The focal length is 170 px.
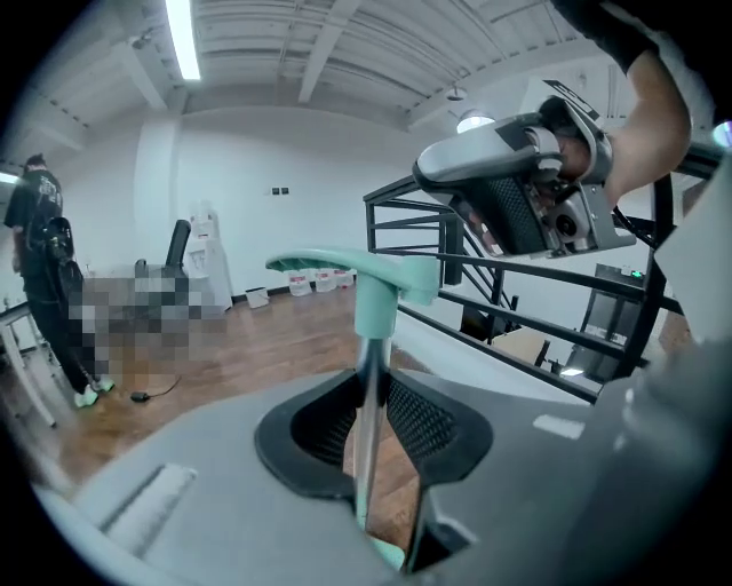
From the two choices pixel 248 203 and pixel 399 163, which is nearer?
pixel 248 203

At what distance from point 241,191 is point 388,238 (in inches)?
82.34

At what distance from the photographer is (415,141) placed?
246.0cm

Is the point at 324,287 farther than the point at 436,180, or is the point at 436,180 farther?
the point at 324,287

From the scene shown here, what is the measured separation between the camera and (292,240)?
2029 mm

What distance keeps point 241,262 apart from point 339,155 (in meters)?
1.888

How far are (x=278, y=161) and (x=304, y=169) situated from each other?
341 millimetres

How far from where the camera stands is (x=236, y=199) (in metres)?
1.567

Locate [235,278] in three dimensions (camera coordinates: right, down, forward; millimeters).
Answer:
(-1610, -136, 1778)

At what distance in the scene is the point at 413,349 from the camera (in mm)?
905

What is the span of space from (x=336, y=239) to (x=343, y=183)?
2.595ft

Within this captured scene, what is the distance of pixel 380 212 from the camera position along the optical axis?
2521 millimetres

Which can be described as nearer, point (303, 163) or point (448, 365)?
point (448, 365)

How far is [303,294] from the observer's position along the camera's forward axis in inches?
79.96

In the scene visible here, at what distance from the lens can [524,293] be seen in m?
3.326

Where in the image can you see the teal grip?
(378, 285)

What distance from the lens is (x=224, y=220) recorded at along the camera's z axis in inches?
61.52

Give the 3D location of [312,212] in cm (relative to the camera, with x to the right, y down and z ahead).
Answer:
(-72.1, -100.0, 205.9)
